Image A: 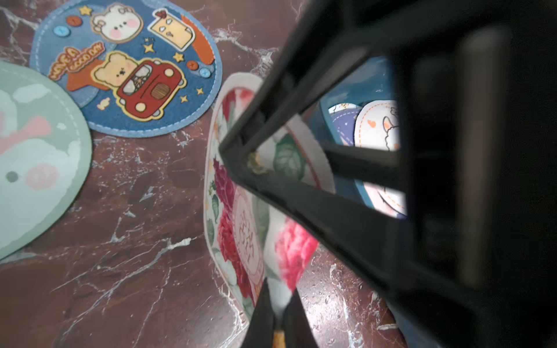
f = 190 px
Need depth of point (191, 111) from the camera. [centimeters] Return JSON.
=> {"result_cm": 22.6}
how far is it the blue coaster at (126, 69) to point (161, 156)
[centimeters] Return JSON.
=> {"result_cm": 10.2}
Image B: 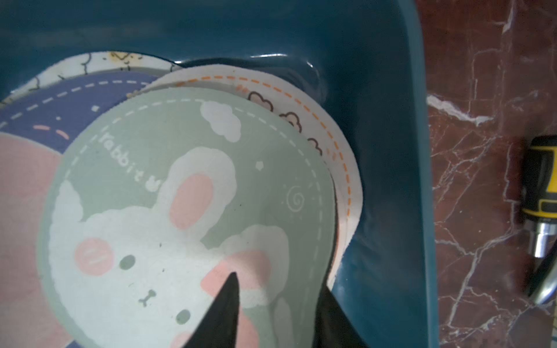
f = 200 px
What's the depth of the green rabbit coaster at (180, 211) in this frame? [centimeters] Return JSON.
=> {"result_cm": 11.9}
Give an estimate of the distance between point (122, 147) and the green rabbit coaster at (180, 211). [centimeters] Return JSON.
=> {"result_cm": 4.8}
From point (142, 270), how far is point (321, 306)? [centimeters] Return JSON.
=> {"result_cm": 10.6}
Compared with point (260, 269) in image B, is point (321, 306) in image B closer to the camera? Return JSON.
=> {"result": true}
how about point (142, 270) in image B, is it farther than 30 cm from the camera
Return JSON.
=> {"result": false}
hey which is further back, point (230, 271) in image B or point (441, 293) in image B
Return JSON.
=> {"result": "point (441, 293) in image B"}
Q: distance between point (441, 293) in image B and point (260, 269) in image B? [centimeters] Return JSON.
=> {"result_cm": 21.6}
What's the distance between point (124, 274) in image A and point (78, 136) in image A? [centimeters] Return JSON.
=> {"result_cm": 12.9}
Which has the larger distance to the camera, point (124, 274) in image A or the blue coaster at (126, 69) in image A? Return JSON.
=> {"result": "blue coaster at (126, 69) in image A"}
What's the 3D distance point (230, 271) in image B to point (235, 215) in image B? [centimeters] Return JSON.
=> {"result_cm": 3.3}
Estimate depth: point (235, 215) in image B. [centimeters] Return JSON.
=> {"result_cm": 12.4}
